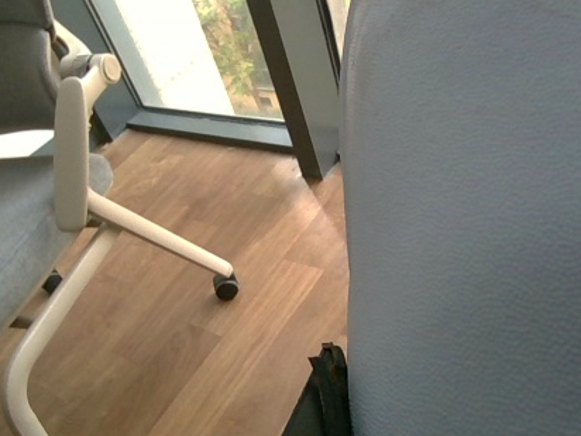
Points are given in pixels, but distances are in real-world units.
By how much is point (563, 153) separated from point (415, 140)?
2.0 cm

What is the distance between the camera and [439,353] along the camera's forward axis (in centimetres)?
6.8

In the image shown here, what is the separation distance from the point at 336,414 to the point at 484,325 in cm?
2.0

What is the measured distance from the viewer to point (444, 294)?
6.9 centimetres

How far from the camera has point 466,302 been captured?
0.067 meters

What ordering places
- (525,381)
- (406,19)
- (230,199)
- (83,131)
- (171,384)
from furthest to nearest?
(230,199), (171,384), (83,131), (406,19), (525,381)

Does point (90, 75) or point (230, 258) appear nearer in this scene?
point (90, 75)

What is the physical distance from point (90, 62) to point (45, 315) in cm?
35.8

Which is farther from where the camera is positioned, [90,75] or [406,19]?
[90,75]

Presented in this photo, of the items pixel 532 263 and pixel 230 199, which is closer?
pixel 532 263

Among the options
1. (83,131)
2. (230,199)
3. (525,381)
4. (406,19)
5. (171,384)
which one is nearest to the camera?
(525,381)

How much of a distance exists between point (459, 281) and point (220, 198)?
1333mm

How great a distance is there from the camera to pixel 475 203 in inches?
2.70

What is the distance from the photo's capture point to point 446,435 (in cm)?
6.5

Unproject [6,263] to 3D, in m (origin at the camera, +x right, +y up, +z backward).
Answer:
(-0.340, -0.054, -0.675)

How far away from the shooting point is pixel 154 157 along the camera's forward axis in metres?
1.661

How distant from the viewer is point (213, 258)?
1.023 m

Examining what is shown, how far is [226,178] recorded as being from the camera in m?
1.448

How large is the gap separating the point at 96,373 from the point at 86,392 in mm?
43

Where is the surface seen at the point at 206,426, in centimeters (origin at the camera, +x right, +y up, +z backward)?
(-13.2, -32.8, -87.2)

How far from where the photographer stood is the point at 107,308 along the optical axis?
1.188 m

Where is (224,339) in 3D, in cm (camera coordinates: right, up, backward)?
(-11.9, -22.0, -101.5)

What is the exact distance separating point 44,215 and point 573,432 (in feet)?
2.485
